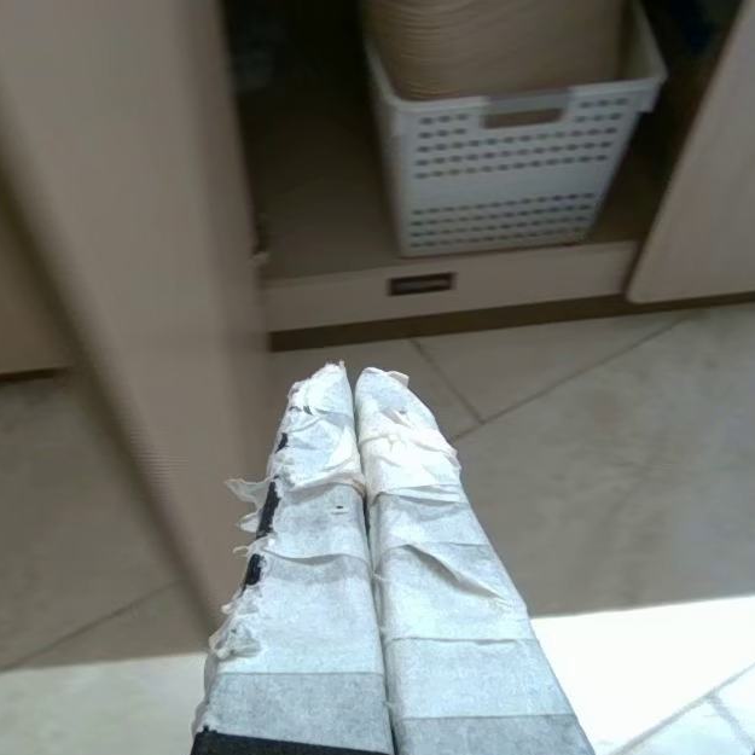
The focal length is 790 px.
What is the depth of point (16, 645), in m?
0.755
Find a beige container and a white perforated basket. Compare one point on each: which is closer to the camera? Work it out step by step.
Beige container: pixel (459, 46), depth ≈ 68.8 cm
White perforated basket: pixel (503, 161), depth ≈ 77.0 cm
Depths: 68.8 < 77.0
Answer: beige container
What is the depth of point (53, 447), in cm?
87.2
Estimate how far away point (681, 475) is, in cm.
79.6
